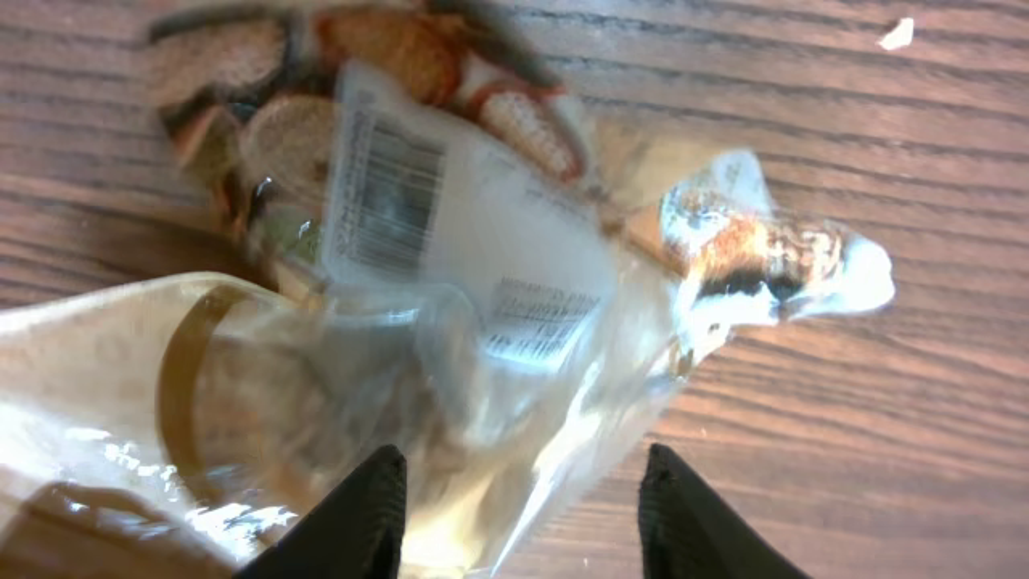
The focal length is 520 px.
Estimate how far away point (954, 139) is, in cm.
14.1
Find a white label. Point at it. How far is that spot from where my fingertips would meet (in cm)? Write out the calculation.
Where the fingertips would meet: at (512, 476), depth ≈ 9.5 cm
White label: at (447, 216), depth ≈ 13.2 cm
Forward = object depth - fingertip depth = 13.2 - 9.5 = 3.7 cm
Right of the fingertips ≈ -1.7 cm
Down from the fingertips ≈ -5.3 cm
Total distance = √(forward² + right² + down²) = √(3.7² + (-1.7)² + (-5.3)²) = 6.7 cm
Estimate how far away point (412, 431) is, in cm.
14.9
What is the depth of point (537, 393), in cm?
14.9
